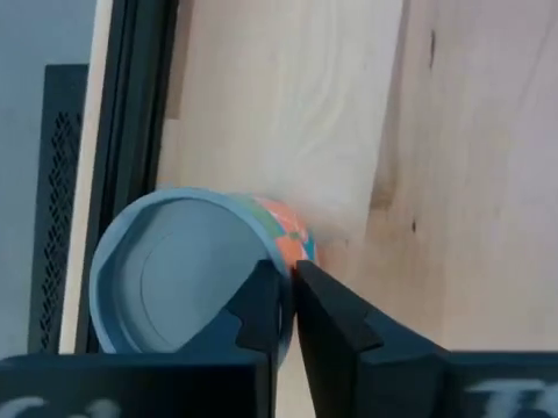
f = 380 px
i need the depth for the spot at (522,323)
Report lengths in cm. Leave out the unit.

14.0

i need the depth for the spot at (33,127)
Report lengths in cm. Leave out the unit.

113.5

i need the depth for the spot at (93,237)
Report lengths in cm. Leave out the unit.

16.2

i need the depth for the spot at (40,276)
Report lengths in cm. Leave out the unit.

107.5

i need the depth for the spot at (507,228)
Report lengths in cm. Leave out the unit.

13.9

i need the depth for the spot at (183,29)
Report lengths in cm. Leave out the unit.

16.5

